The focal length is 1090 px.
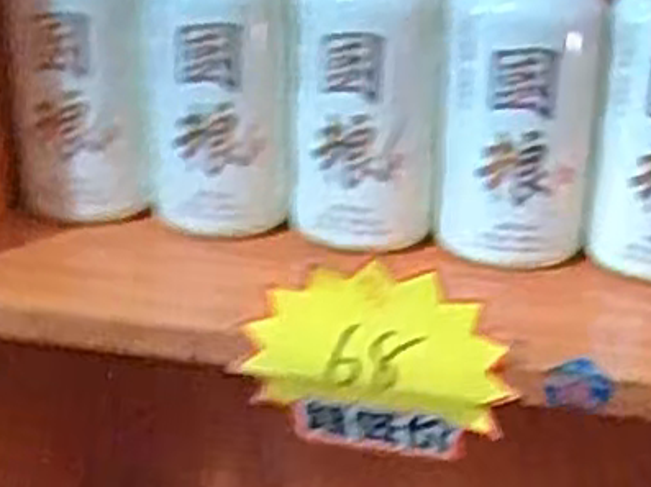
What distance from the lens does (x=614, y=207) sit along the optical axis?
1.796ft

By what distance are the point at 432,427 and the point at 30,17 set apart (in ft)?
0.98

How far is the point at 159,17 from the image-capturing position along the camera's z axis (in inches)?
22.46

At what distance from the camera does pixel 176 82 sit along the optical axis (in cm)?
58.2

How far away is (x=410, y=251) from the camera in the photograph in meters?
0.59

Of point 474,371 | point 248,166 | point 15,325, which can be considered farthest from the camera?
point 248,166

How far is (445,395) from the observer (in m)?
0.48

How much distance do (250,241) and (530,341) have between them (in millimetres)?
179

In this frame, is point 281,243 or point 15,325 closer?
point 15,325

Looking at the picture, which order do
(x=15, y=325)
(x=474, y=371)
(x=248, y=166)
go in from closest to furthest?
(x=474, y=371)
(x=15, y=325)
(x=248, y=166)

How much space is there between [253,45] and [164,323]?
0.15 metres

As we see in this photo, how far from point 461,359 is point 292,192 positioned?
153 millimetres

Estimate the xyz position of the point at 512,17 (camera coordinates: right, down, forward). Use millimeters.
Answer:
(92, -111, 528)

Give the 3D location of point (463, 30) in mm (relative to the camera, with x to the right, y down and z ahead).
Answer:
(68, -106, 537)

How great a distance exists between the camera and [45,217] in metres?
0.62

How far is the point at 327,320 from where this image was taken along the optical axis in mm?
488

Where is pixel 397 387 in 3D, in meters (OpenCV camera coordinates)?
(0.032, 0.064, 0.487)

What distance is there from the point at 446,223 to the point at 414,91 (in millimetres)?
71

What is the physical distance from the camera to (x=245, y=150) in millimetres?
582

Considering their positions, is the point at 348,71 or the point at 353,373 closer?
the point at 353,373

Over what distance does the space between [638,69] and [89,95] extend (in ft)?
0.94

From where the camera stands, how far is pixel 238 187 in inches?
23.31

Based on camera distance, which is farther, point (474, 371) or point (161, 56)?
point (161, 56)
